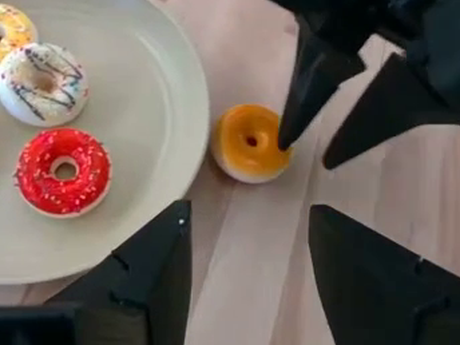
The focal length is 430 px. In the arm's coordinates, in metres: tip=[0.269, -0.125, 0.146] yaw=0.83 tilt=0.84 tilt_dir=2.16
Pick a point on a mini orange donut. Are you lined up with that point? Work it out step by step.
Mini orange donut: at (252, 142)
Going straight down, the gripper lands at: (170, 295)
Gap right in the picture ≈ 0.041 m
Gap up in the picture ≈ 0.087 m
Picture right, in the arm's axes = (cos(yaw), sin(yaw)) = (cos(0.83), sin(0.83)) = (0.675, 0.738)
Picture up, in the arm's axes = (-sin(yaw), cos(yaw)) = (-0.738, 0.675)
Move = gap right × picture right + gap up × picture up = 0.041 × (0.675, 0.738) + 0.087 × (-0.738, 0.675) = (-0.037, 0.089) m
New position = tip + move = (0.269, -0.125) + (-0.037, 0.089) = (0.232, -0.036) m
Length of the move = √((-0.037)² + 0.089²) = 0.096 m
Lined up (within 0.02 m)? 0.096 ≥ 0.02, so no
